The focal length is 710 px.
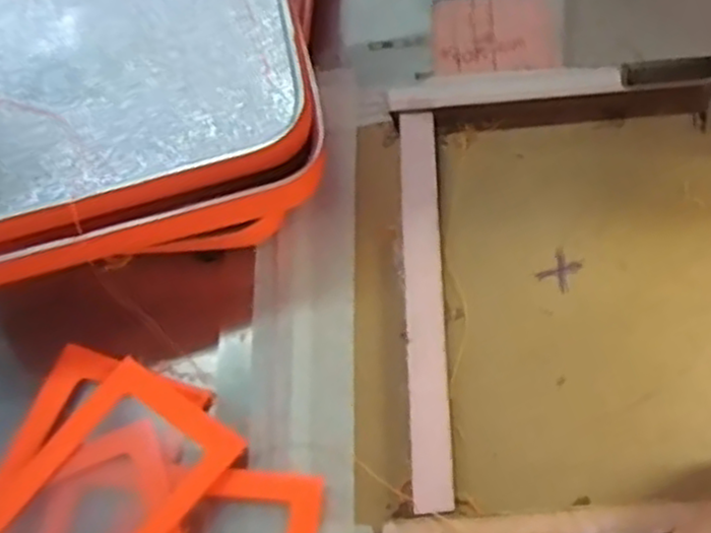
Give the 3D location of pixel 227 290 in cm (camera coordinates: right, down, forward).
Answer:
(-5.0, 1.3, 32.3)

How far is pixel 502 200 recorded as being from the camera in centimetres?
31.0

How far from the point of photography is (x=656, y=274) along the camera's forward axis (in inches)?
10.96

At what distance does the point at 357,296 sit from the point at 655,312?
0.404 feet

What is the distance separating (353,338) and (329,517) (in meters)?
0.072

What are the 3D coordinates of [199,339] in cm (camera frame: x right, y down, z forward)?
(-5.9, 3.2, 31.0)

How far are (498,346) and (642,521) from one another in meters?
0.089

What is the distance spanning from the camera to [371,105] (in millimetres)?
348

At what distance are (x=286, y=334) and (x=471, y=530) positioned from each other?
0.364 feet

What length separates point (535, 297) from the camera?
28.8cm

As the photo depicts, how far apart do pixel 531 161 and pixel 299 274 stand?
0.111m

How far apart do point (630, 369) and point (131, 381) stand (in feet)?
0.639

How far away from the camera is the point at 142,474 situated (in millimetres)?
287

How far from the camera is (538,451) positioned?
0.842 feet

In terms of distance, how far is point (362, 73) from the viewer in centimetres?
35.8

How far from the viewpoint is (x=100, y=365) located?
31.6 cm

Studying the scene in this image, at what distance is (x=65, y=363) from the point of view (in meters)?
0.320

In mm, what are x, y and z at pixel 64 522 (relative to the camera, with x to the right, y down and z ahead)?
(-104, 97, 287)
